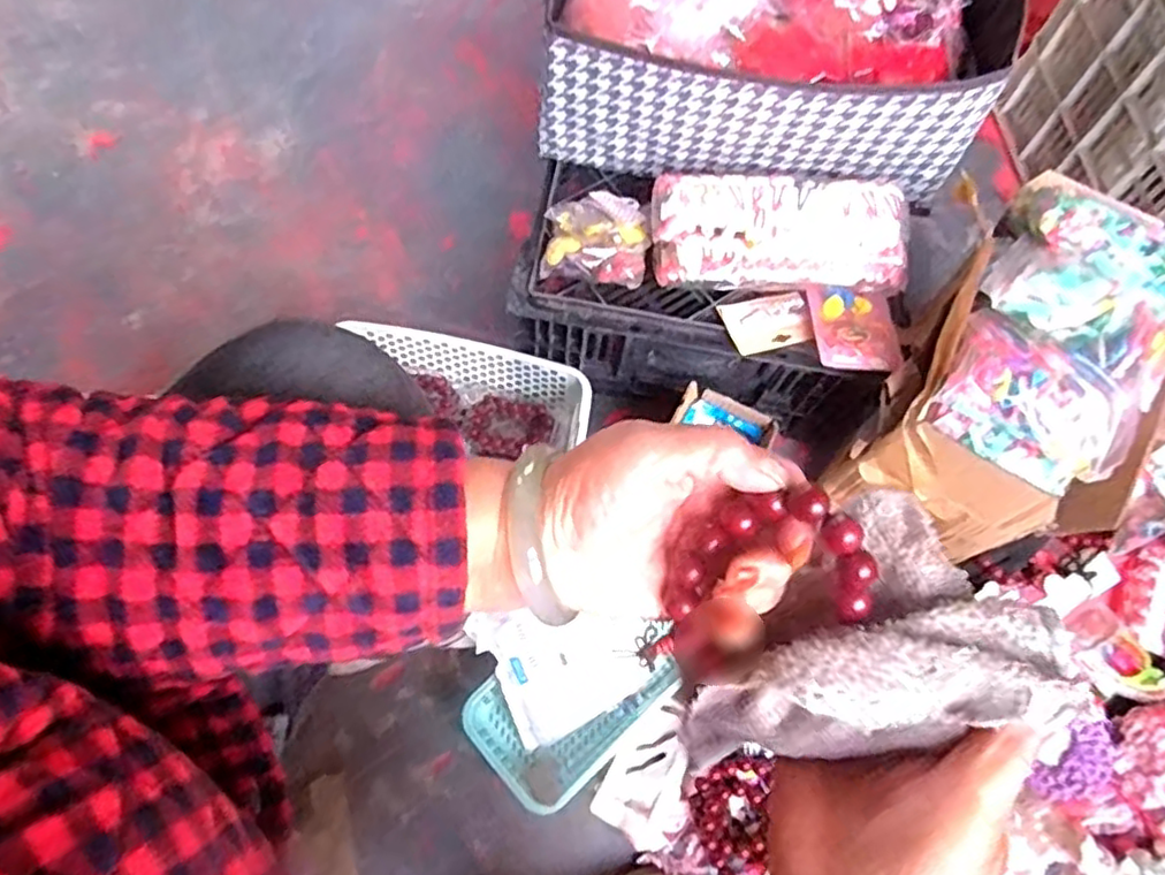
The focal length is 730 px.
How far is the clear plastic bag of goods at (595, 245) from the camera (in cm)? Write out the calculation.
Edges: (546, 243), (651, 242)
Physical size: about 10.0 cm
Size in the image = sqrt((651 - 546)^2 + (243 - 242)^2) = 105 px
Depth = focal length * physical size / size in the image = 730 * 10.0 / 105 = 69.5 cm
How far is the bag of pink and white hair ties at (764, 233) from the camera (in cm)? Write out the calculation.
Edges: (651, 228), (907, 237)
Physical size: about 23.9 cm
Size in the image = sqrt((907 - 651)^2 + (237 - 228)^2) = 256 px
Depth = focal length * physical size / size in the image = 730 * 23.9 / 256 = 68.2 cm
